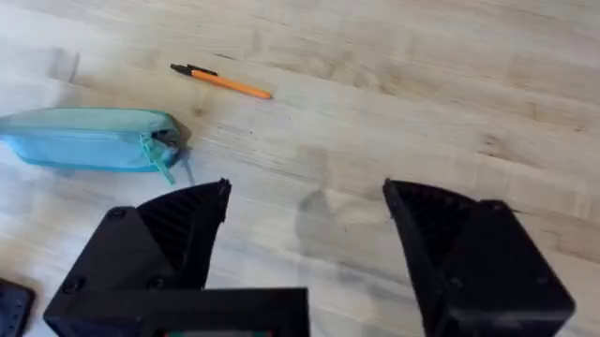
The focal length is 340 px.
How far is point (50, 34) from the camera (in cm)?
51.0
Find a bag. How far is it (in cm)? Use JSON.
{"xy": [89, 139], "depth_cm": 38.3}
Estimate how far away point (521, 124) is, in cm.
42.1
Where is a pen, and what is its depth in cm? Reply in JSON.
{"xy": [220, 80], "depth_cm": 46.2}
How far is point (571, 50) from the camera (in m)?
0.42
